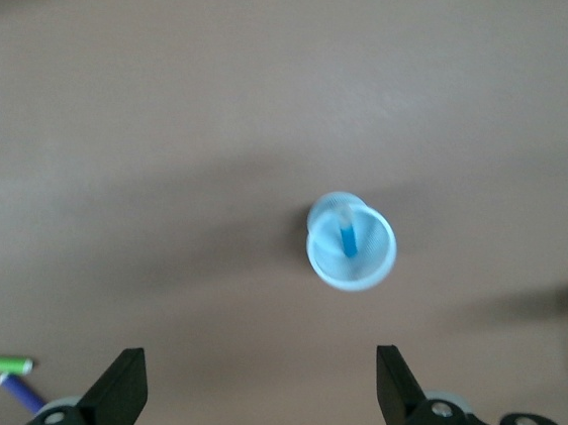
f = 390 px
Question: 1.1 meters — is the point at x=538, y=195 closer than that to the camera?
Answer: Yes

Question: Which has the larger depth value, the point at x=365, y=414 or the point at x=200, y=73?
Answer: The point at x=365, y=414

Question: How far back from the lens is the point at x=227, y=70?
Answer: About 0.469 meters

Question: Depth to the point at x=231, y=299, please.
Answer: About 0.523 meters

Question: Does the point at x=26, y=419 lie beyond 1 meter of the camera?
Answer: No

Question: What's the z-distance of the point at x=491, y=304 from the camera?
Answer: About 0.511 meters

